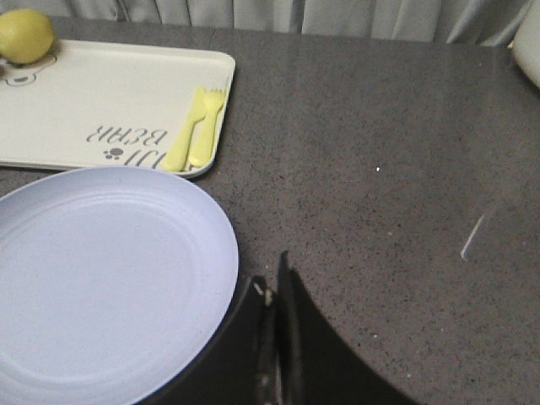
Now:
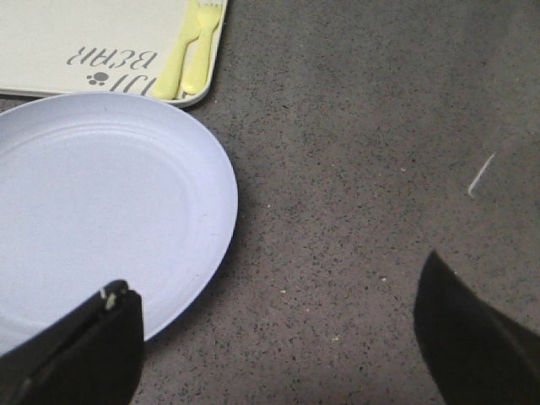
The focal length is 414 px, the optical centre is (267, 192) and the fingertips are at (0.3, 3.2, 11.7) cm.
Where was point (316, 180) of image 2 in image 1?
[311, 243]
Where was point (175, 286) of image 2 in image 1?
[179, 342]
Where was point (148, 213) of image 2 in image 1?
[155, 274]
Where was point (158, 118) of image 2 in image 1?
[166, 188]
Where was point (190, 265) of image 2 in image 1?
[193, 323]
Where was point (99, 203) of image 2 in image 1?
[111, 266]
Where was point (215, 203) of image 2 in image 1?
[218, 264]
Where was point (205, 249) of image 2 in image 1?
[208, 307]
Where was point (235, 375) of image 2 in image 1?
out of view
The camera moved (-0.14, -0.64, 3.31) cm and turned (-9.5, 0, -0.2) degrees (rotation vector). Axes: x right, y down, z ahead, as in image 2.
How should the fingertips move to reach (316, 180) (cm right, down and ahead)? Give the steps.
Match in image 1: (311, 243)
Lens distortion: small
Corrected for the turn = (311, 243) rotated by (9.5, 0, 0.2) degrees = (311, 174)
Shift in y = 174 - 180 = -6 px, too small to triangulate
Depth by eye ≈ 34.5 cm
Right of the camera = (x - centre x) * depth / focal length = (316 - 267) * 34.5 / 414 = 4.1 cm
Down from the camera = (y - centre y) * depth / focal length = (180 - 192) * 34.5 / 414 = -1.0 cm
Offset = (right, down, depth) - fingertips = (4.1, -1.0, 34.5) - (0.3, 3.2, 11.7) = (3.8, -4.2, 22.8) cm
Between the fingers? no
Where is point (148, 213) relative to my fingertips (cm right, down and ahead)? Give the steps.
Match in image 1: (155, 274)
Lens distortion: small
Corrected for the turn = (155, 274) rotated by (9.5, 0, 0.2) degrees = (157, 204)
Shift in x = 157 - 148 = 9 px, too small to triangulate
Depth by eye ≈ 31.5 cm
Right of the camera = (x - centre x) * depth / focal length = (148 - 267) * 31.5 / 414 = -9.1 cm
Down from the camera = (y - centre y) * depth / focal length = (213 - 192) * 31.5 / 414 = 1.6 cm
Offset = (right, down, depth) - fingertips = (-9.1, 1.6, 31.5) - (0.3, 3.2, 11.7) = (-9.4, -1.6, 19.8) cm
Between the fingers? no
